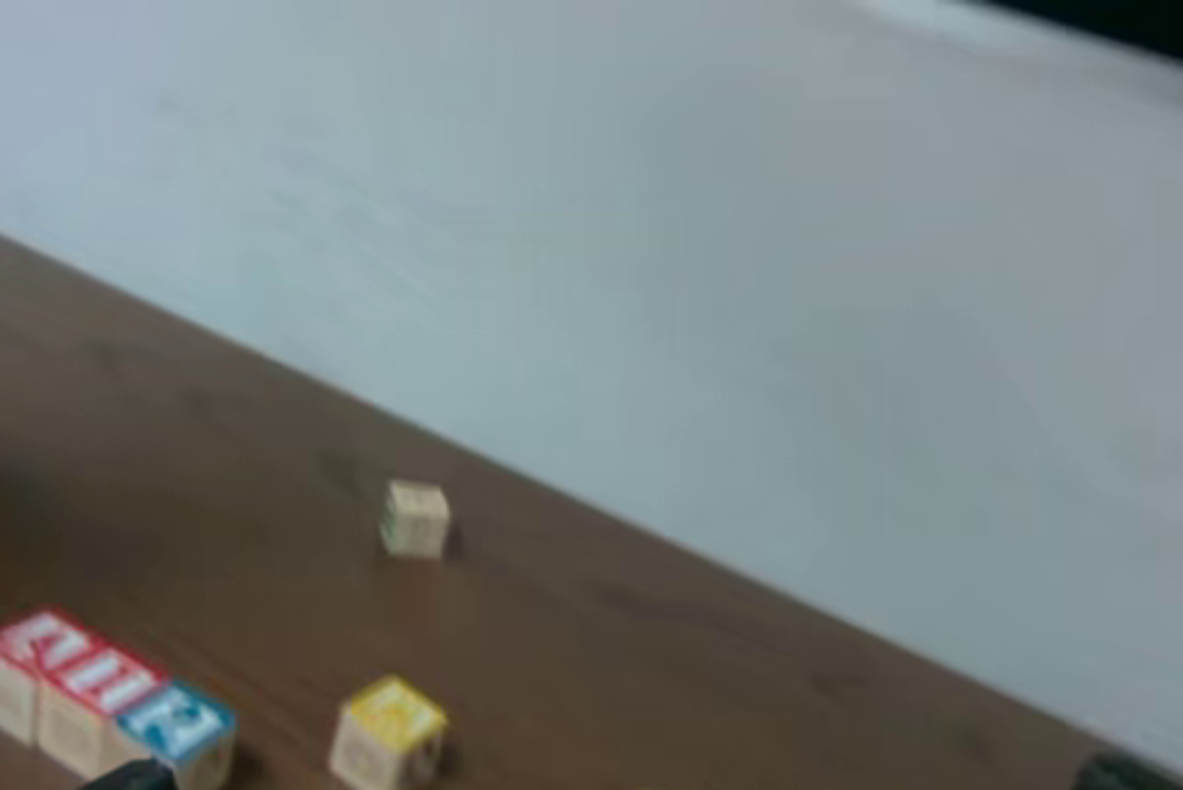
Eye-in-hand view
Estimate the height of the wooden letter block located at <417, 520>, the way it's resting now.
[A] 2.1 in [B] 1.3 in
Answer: [B] 1.3 in
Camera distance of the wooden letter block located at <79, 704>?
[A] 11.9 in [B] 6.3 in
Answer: [A] 11.9 in
